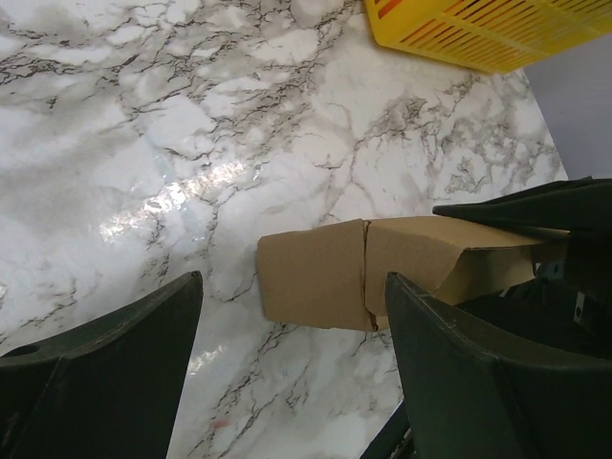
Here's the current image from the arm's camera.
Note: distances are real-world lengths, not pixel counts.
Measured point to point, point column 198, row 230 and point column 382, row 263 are 4.7 inches apart.
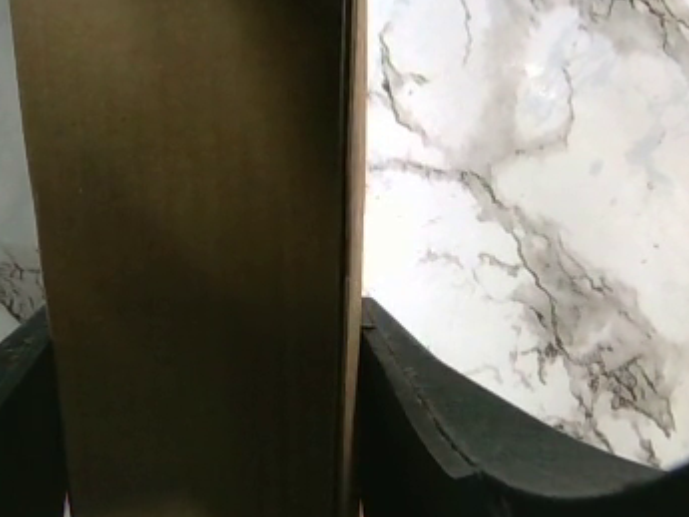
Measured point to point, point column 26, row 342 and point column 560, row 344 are 7.8 inches apart.
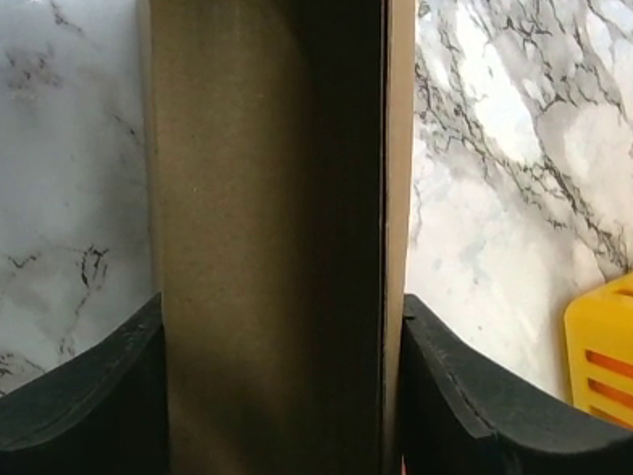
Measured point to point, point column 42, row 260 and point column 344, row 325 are 4.6 inches apart.
